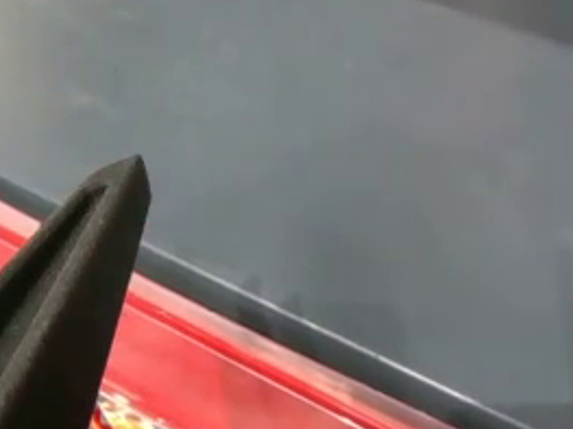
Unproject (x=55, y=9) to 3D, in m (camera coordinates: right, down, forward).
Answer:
(-0.081, -0.073, 0.264)

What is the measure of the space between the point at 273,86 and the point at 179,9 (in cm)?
5.3

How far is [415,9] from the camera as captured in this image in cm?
25.5

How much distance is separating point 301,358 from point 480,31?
0.455 feet

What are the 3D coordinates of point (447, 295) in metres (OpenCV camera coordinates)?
(0.043, 0.021, 0.184)

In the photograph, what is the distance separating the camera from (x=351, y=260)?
0.633 ft

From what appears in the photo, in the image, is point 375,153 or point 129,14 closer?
point 375,153

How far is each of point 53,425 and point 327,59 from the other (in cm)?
17.6

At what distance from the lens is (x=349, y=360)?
175mm

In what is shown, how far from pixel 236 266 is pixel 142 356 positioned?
0.037m

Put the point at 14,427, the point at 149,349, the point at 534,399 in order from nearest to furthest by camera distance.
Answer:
the point at 14,427 → the point at 534,399 → the point at 149,349

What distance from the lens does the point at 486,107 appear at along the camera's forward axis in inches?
8.80

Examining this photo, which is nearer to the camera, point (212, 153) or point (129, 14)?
point (212, 153)

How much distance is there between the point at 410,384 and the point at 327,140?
0.082m

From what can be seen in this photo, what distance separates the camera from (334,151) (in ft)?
0.710

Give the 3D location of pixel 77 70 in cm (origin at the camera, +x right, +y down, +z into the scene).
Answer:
(-6.8, -4.7, 24.4)

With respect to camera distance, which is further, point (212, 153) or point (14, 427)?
point (212, 153)

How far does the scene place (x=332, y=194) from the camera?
0.207m

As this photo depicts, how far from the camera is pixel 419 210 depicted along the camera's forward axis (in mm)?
201

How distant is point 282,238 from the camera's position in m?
0.198

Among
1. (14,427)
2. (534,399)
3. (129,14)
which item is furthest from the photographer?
(129,14)

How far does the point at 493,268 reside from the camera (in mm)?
188

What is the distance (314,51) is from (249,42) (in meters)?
0.023
